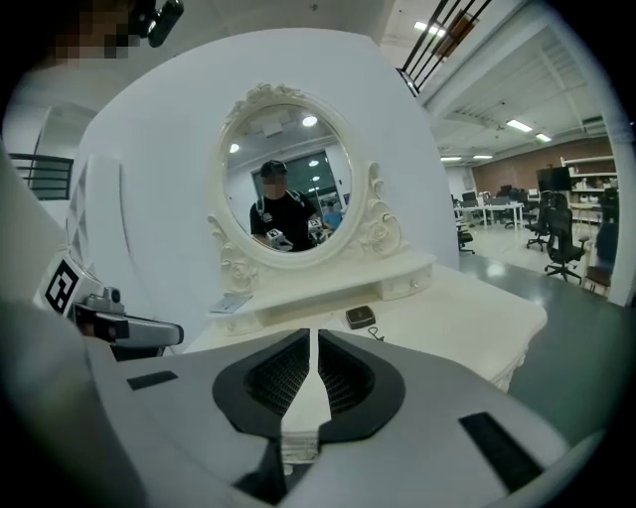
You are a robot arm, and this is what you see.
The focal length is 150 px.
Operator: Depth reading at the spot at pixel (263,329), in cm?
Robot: Approx. 43.7 cm.
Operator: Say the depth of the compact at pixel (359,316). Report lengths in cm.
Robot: Approx. 35.7 cm.
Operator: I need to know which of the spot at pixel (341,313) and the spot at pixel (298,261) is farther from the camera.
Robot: The spot at pixel (298,261).
